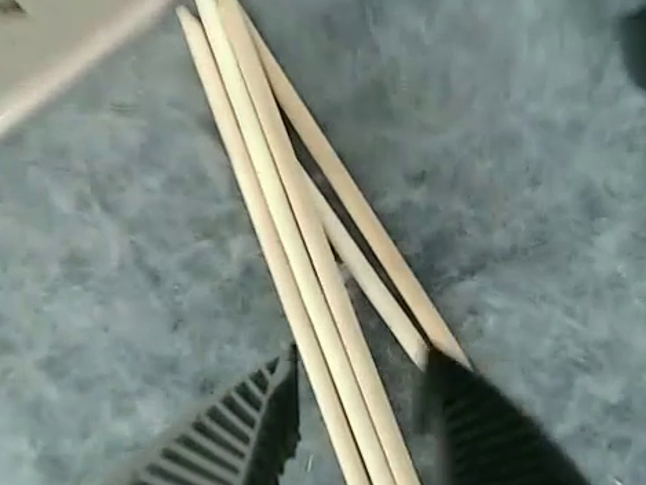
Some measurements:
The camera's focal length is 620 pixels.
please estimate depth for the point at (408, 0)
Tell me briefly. 7.2 inches, roughly.
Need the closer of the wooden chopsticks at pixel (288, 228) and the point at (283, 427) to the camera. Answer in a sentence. That would be the point at (283, 427).
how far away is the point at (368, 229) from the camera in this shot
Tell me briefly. Depth: 6.7 inches.
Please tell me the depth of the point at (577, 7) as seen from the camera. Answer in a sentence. It's 7.0 inches away.
